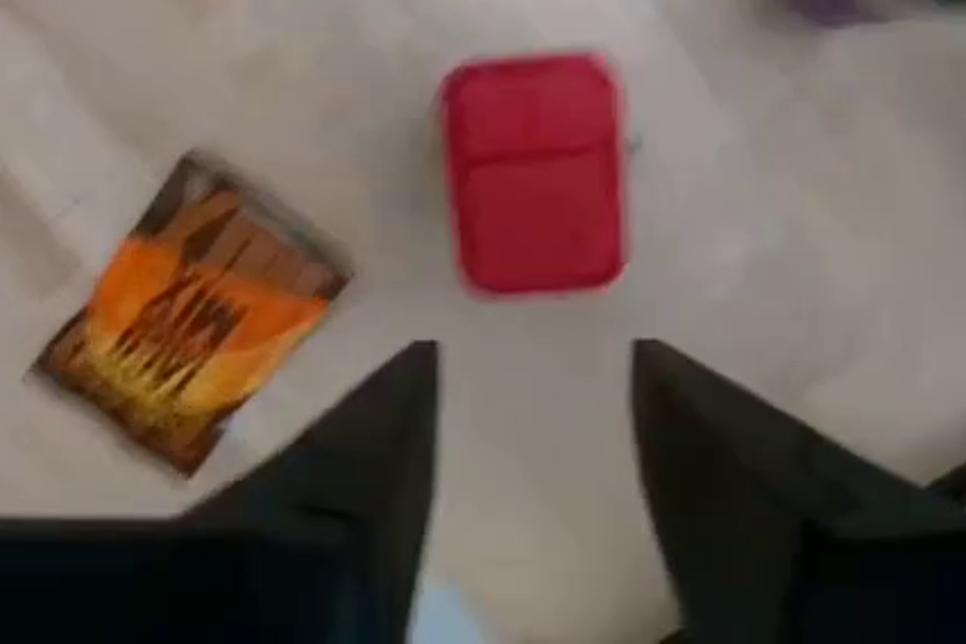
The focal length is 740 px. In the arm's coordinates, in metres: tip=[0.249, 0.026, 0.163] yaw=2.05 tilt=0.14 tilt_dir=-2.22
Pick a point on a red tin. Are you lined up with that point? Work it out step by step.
Red tin: at (534, 175)
Where the gripper would land: (526, 228)
Gap right in the image ≈ 0.002 m
Gap up in the image ≈ 0.014 m
Image right, in the arm's axes = (cos(yaw), sin(yaw)) = (cos(2.05), sin(2.05)) = (-0.461, 0.887)
Image up, in the arm's axes = (-sin(yaw), cos(yaw)) = (-0.887, -0.461)
Move = gap right × image right + gap up × image up = 0.002 × (-0.461, 0.887) + 0.014 × (-0.887, -0.461) = (-0.013, -0.005) m
Goal = tip + move = (0.249, 0.026) + (-0.013, -0.005) = (0.236, 0.021) m
Distance to move = √((-0.013)² + (-0.005)²) = 0.014 m
Lined up (within 0.02 m)? 0.014 < 0.02, so yes
